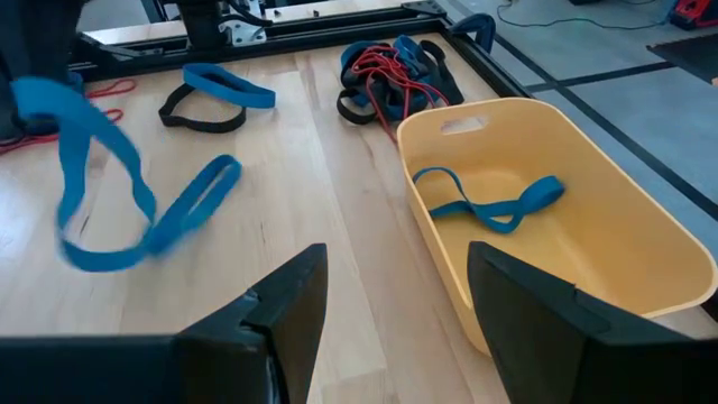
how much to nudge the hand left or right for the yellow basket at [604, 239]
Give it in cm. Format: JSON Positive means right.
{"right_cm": 17.9}

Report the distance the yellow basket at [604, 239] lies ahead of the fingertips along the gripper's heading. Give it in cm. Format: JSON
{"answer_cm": 15.5}

